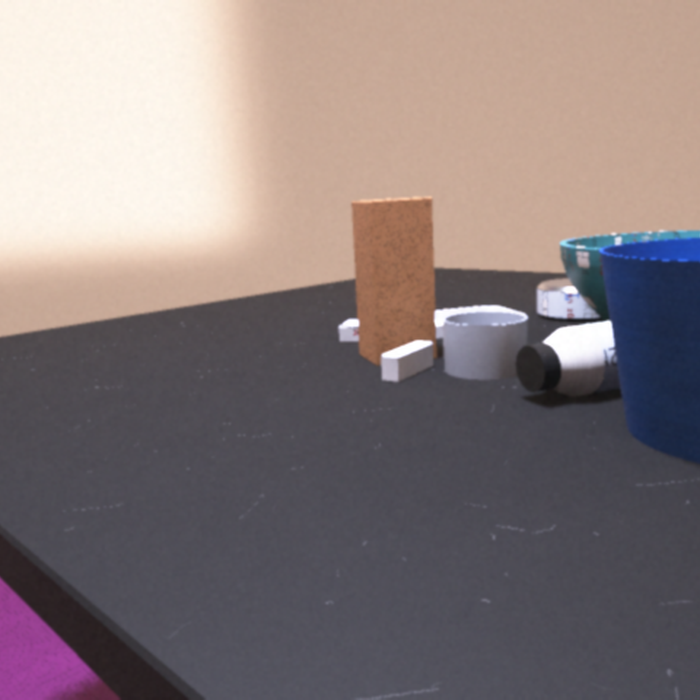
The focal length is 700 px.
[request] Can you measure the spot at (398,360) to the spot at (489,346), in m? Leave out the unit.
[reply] 0.066
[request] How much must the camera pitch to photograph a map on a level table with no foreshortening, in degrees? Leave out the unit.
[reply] 78
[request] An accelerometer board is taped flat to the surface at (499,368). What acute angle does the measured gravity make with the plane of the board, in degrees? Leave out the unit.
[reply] 2
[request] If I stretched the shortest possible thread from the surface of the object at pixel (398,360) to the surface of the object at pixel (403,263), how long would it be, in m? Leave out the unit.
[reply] 0.012
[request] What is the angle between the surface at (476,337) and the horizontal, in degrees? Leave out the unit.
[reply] 89
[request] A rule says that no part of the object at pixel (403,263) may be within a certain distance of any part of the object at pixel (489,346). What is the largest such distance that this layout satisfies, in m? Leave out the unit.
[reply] 0.023
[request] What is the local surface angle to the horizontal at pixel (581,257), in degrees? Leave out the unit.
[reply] 83
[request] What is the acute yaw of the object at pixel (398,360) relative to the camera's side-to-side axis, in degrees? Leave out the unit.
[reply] 55
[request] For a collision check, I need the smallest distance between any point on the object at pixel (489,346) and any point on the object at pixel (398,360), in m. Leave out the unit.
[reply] 0.011
